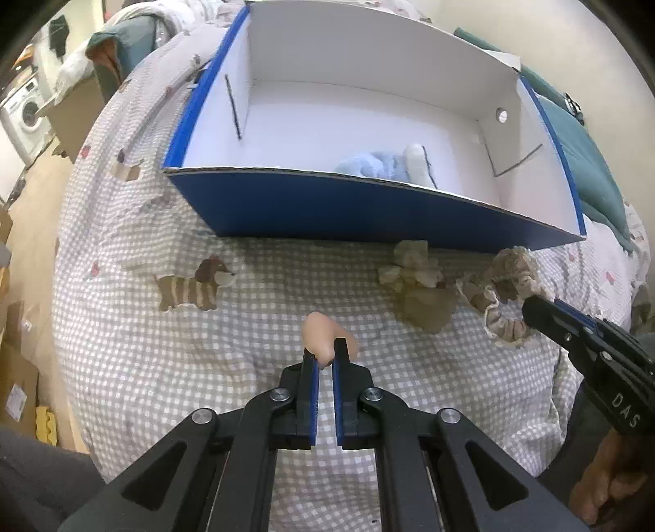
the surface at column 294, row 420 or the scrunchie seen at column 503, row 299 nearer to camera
surface at column 294, row 420
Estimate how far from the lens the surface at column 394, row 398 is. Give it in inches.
3.0
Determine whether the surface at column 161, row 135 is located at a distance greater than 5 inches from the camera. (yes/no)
Yes.
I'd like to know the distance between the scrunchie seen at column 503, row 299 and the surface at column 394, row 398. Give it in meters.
0.209
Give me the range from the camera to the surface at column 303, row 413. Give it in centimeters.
7.2
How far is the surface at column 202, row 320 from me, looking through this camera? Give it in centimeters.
15.7
